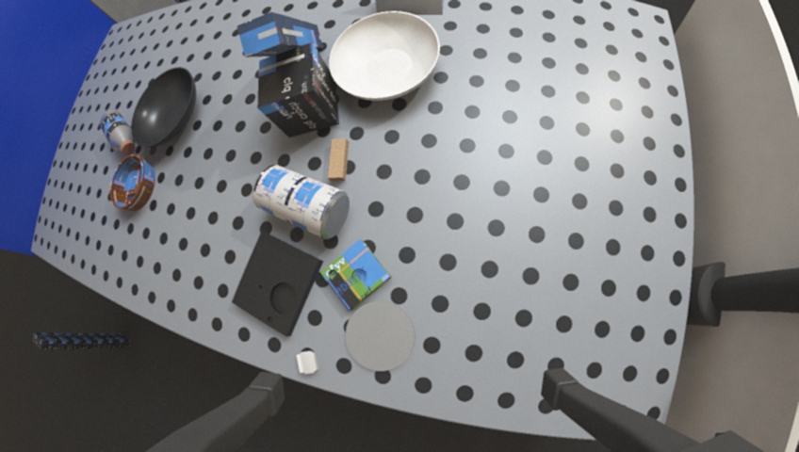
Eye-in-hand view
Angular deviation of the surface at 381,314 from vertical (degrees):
90
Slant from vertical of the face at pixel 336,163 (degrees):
90
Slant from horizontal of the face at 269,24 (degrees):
37
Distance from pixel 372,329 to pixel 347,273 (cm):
8
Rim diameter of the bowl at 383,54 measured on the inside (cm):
16
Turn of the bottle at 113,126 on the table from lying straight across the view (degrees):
40
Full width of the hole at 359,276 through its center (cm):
2
